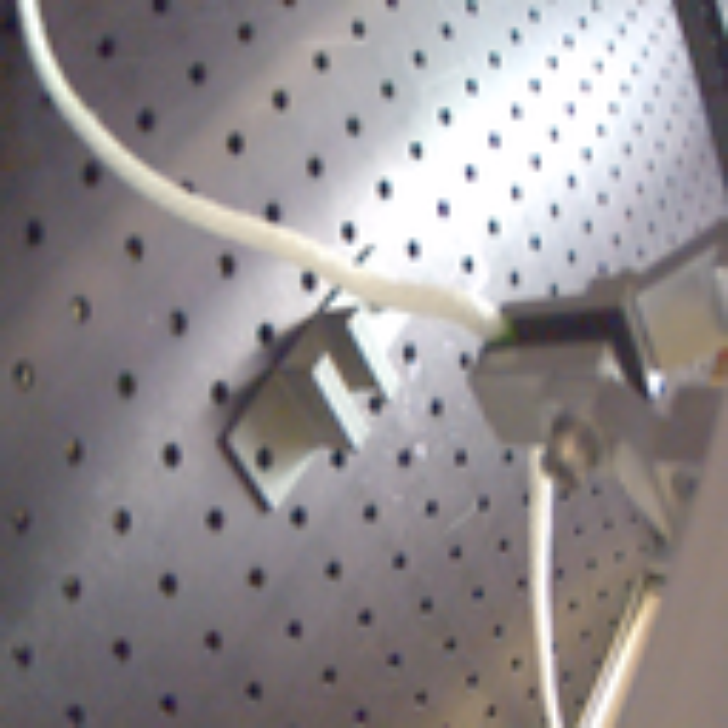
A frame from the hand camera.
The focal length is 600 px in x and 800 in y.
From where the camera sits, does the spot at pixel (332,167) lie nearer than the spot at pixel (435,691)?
yes
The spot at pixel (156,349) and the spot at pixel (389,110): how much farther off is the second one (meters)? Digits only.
0.058
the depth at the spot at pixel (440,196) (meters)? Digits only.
0.270
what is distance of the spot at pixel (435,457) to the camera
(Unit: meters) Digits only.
0.270
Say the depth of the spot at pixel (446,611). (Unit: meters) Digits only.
0.276
